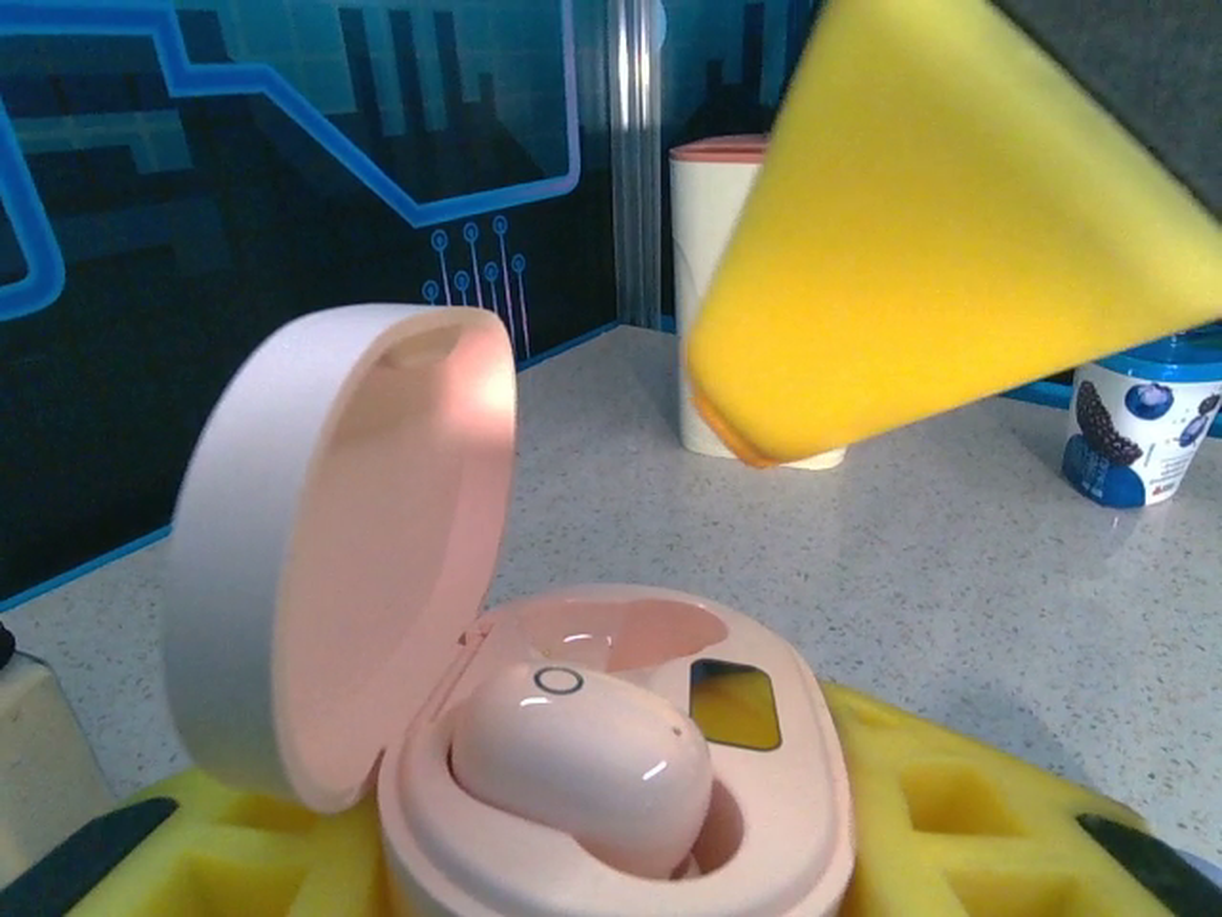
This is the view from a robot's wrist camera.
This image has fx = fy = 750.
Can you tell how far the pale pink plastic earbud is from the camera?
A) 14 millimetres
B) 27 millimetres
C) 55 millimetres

C

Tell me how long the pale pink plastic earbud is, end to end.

21 millimetres.

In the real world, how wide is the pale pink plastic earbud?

12 millimetres.

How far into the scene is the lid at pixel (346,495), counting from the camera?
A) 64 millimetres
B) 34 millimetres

A

